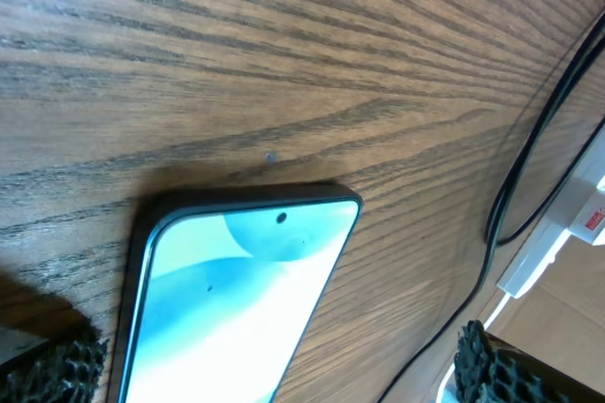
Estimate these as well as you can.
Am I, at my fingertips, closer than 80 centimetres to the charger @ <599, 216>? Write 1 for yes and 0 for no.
1
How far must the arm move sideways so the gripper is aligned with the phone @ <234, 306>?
1.3 centimetres left
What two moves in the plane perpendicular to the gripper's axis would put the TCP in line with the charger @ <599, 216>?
30.1 centimetres right and 8.9 centimetres down
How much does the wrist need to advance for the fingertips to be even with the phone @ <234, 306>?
About 1.9 centimetres
